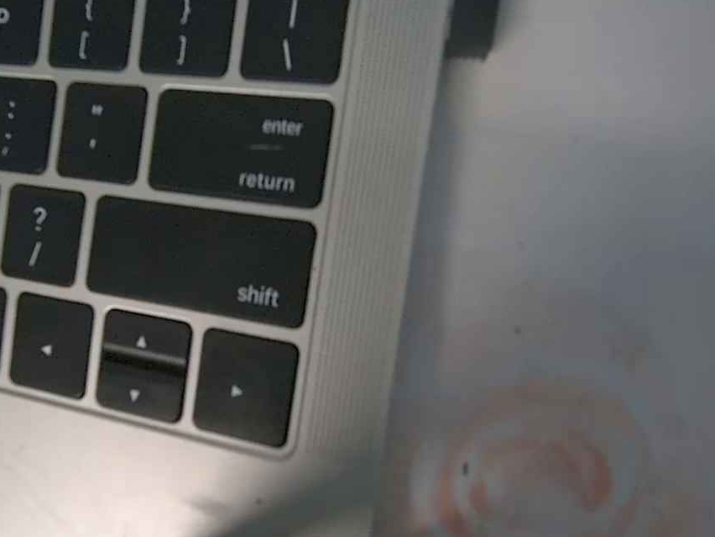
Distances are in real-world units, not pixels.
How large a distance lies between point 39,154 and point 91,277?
25 mm

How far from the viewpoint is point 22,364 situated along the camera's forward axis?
0.099m

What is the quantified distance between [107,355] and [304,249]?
0.041 meters

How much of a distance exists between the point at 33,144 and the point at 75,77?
0.57 inches

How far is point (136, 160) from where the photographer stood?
0.098 m

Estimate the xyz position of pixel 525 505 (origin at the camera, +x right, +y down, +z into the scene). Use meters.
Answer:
(0.026, 0.035, 0.095)

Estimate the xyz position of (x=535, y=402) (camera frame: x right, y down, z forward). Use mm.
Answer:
(27, 20, 96)

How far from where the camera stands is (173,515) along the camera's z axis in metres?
0.094

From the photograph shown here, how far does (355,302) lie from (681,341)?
4.9 centimetres

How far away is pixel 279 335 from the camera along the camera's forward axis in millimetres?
94

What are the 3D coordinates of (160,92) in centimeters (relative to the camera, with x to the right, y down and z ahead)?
(-3.6, -2.9, 9.8)

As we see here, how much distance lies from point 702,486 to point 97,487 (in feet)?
0.322

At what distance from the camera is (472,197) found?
9.8cm

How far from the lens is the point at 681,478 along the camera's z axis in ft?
0.310

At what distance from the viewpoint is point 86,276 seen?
0.322 ft

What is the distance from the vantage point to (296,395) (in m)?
0.093

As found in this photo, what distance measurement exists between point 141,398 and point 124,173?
0.126 ft

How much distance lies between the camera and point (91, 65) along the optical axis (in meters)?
0.100
